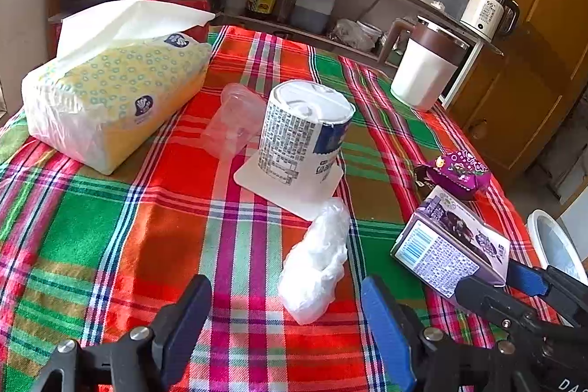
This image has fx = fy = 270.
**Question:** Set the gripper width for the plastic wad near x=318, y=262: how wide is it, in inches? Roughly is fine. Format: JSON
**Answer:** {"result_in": 1}

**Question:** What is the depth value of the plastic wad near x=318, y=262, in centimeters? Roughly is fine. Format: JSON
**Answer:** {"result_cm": 12}

